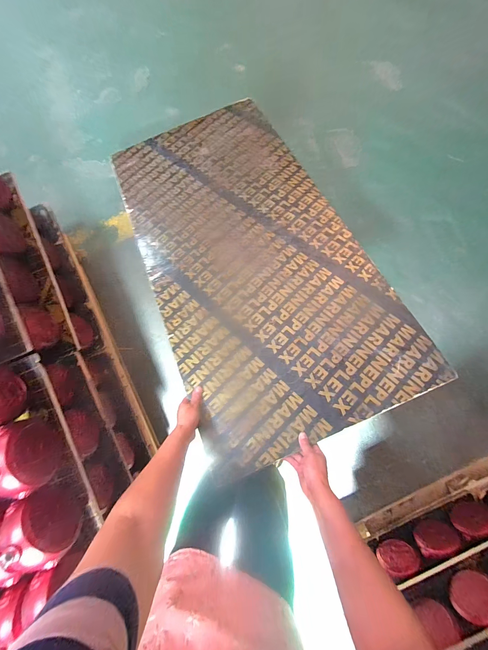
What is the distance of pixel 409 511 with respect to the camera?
40.26 inches

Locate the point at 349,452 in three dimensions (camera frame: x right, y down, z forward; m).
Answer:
(0.445, 0.537, 1.067)

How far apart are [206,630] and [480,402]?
134.2 centimetres

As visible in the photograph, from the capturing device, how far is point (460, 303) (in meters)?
1.110

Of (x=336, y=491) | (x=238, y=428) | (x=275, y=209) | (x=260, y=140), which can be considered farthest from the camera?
(x=336, y=491)

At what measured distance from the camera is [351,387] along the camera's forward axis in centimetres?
59.6

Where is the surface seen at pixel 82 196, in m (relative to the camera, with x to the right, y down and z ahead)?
(-0.694, -0.556, 1.094)

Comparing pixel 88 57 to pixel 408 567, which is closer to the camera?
pixel 408 567

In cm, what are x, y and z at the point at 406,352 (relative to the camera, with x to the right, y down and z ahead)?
(38.8, 6.6, 60.5)

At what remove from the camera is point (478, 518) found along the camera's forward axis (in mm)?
860

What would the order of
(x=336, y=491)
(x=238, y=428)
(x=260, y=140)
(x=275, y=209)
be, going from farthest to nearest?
(x=336, y=491) > (x=260, y=140) > (x=275, y=209) > (x=238, y=428)

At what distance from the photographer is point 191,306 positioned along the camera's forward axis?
0.723 m

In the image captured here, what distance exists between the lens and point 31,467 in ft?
1.638

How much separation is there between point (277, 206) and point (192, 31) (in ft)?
3.454

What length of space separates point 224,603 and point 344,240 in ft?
2.860

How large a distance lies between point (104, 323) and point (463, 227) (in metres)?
1.550

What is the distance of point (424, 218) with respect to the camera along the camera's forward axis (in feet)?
3.541

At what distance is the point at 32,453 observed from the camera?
1.674ft

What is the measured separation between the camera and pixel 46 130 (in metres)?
1.097

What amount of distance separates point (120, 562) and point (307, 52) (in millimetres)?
1773

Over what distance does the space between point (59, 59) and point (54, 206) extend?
63.9 cm

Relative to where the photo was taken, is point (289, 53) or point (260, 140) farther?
point (289, 53)
